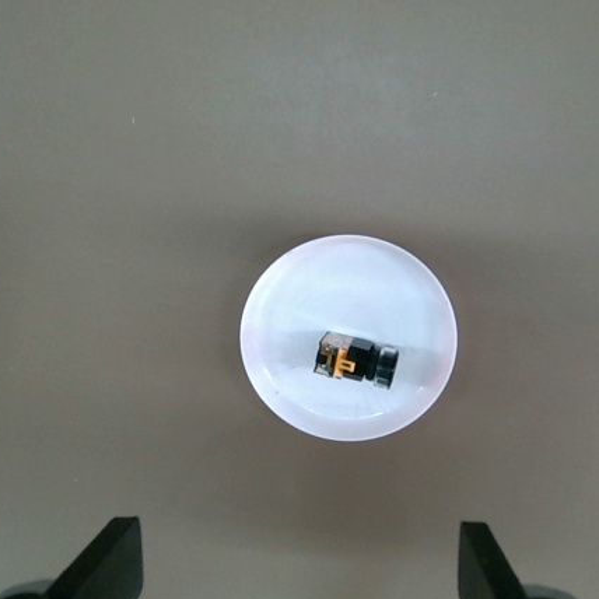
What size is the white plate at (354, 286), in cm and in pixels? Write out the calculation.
Actual size ≈ 18.4 cm
Edges: (241, 337), (456, 337)
Size in the image = 456 − 241 = 215 px
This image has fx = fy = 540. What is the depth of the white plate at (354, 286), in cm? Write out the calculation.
Depth = focal length × actual size / size in the image = 540 × 18.4 / 215 = 46.2 cm
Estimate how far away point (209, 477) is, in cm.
52.9
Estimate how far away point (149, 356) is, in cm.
49.3
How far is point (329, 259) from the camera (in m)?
0.450
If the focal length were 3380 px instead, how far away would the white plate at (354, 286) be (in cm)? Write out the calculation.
Depth = focal length × actual size / size in the image = 3380 × 18.4 / 215 = 289.3 cm
